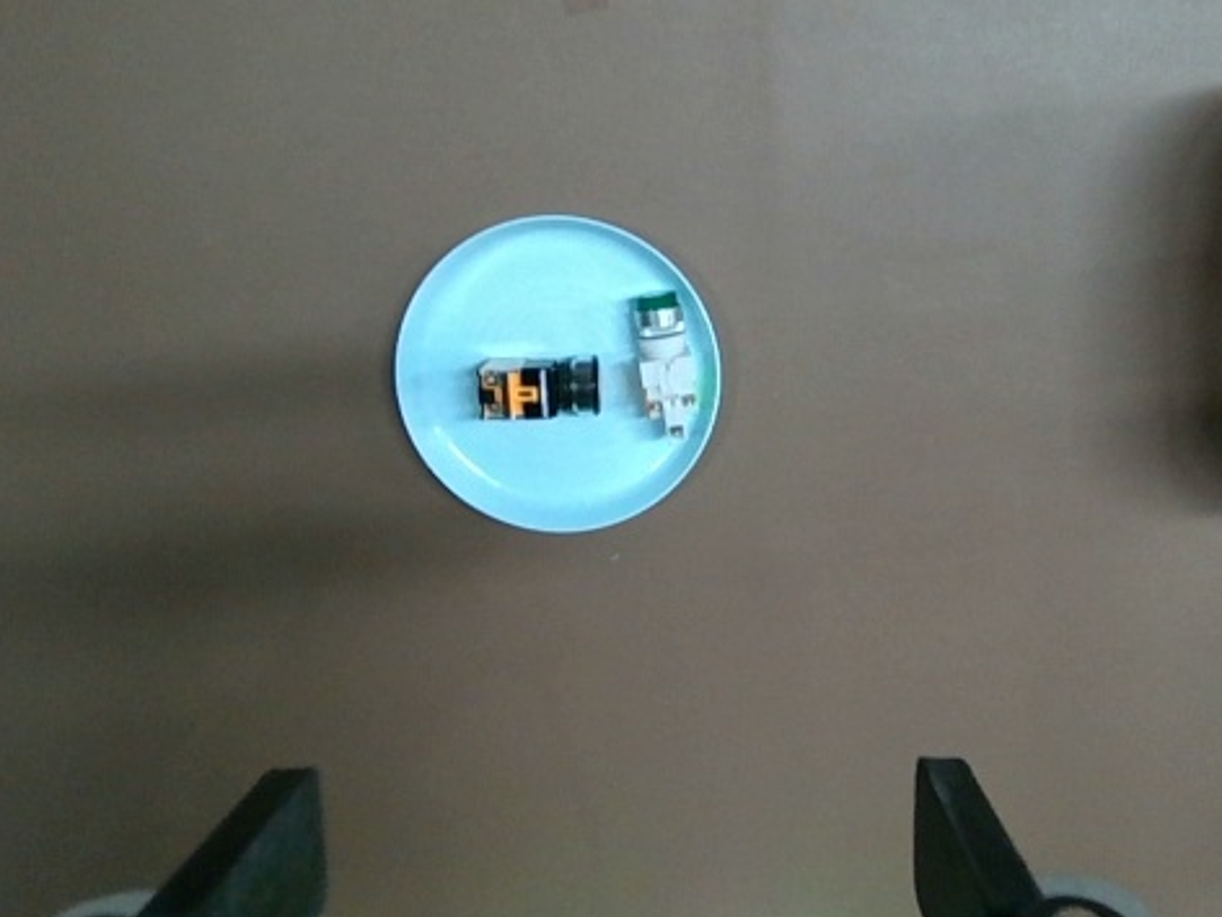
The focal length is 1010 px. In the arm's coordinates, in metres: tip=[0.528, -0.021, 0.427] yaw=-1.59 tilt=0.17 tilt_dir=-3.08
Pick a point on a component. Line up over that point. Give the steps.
Component: pixel (661, 327)
Spot straight below the gripper: (659, 333)
Gap right in the picture ~ 0.001 m
Gap up in the picture ~ 0.003 m
Picture right, in the arm's axes = (cos(yaw), sin(yaw)) = (cos(-1.59), sin(-1.59)) = (-0.019, -1.000)
Picture up, in the arm's axes = (-sin(yaw), cos(yaw)) = (1.000, -0.019)
Move = gap right * picture right + gap up * picture up = 0.001 * (-0.019, -1.000) + 0.003 * (1.000, -0.019) = (0.003, -0.001) m
Target = tip + move = (0.528, -0.021) + (0.003, -0.001) = (0.531, -0.022) m
Length of the move = sqrt(0.003**2 + (-0.001)**2) = 0.003 m
Already lined up (within 0.02 m)? 0.003 < 0.02, so yes
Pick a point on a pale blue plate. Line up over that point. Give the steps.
Pale blue plate: pixel (539, 288)
Spot straight below the gripper: (659, 333)
Gap right in the picture ~ -0.068 m
Gap up in the picture ~ 0.024 m
Picture right, in the arm's axes = (cos(yaw), sin(yaw)) = (cos(-1.59), sin(-1.59)) = (-0.019, -1.000)
Picture up, in the arm's axes = (-sin(yaw), cos(yaw)) = (1.000, -0.019)
Move = gap right * picture right + gap up * picture up = -0.068 * (-0.019, -1.000) + 0.024 * (1.000, -0.019) = (0.025, 0.068) m
Target = tip + move = (0.528, -0.021) + (0.025, 0.068) = (0.553, 0.047) m
Length of the move = sqrt(0.025**2 + 0.068**2) = 0.072 m
Already lined up (within 0.02 m)? 0.072 >= 0.02, so no
